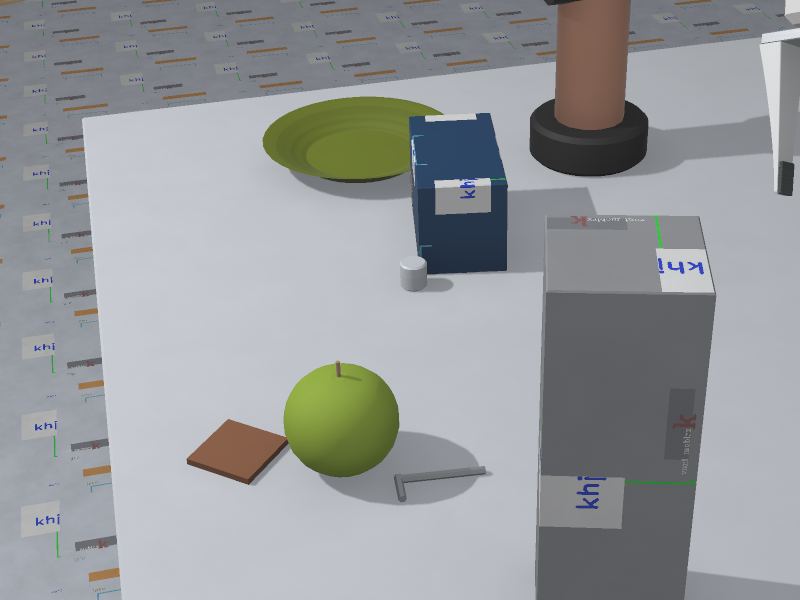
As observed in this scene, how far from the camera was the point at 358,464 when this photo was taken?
0.799m

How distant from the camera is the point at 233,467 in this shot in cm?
82.9

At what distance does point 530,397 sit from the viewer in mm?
888

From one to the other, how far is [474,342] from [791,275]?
0.249 metres

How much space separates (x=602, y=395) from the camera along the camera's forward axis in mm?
609

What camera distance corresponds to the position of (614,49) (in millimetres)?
1116

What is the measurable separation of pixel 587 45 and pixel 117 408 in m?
0.486

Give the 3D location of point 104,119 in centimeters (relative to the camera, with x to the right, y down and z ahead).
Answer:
(-27.6, -16.9, 128.4)

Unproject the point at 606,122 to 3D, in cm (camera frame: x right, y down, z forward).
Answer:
(17.3, -14.8, 114.9)

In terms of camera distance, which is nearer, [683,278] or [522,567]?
[683,278]

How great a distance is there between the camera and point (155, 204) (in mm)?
1135

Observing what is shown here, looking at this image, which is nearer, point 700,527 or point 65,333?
point 700,527

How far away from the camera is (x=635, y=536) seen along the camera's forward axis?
2.132ft

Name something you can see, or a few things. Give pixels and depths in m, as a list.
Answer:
- cylinder (413, 273): 0.995 m
- hex key (433, 476): 0.818 m

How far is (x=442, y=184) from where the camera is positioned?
3.243ft

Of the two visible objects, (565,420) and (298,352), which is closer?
(565,420)

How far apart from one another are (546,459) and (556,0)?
55.5cm

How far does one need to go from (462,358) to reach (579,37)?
0.327 m
